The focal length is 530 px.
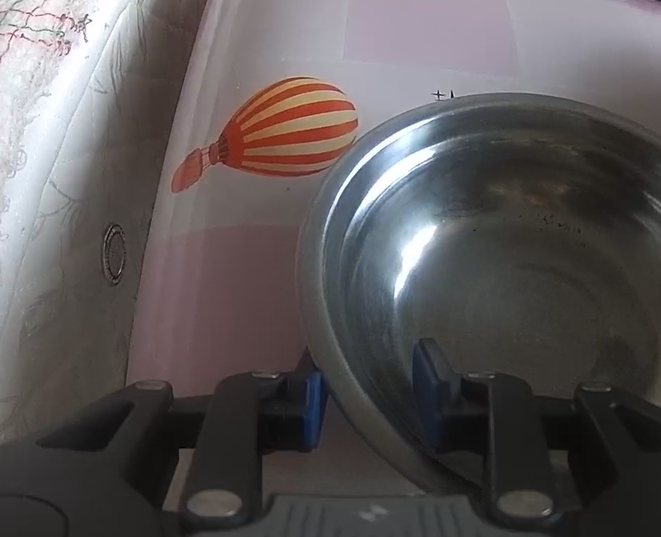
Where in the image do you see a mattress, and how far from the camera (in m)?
[49, 64], 0.216 m

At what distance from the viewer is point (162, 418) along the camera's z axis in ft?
0.293

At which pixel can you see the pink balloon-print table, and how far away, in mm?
(437, 29), 282 mm

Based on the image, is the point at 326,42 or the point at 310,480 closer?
the point at 310,480

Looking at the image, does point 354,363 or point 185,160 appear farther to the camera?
point 185,160

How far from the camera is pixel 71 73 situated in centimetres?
23.9

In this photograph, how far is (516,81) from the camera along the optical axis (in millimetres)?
263

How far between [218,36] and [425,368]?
0.259m

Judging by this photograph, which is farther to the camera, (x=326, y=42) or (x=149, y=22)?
(x=149, y=22)

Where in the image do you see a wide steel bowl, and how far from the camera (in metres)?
(543, 255), 0.184 metres

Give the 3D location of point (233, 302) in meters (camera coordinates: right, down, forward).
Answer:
(-0.038, 0.013, 0.205)

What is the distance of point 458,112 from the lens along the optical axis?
0.174 metres

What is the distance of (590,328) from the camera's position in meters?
0.173

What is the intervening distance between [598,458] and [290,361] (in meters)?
0.133

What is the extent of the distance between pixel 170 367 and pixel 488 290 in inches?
4.91

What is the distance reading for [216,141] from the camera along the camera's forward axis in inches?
9.74

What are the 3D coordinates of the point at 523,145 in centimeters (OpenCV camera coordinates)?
(7.2, -4.6, 18.4)

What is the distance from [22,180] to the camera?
0.197m

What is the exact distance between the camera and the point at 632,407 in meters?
0.082

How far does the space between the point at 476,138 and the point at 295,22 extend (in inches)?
6.27
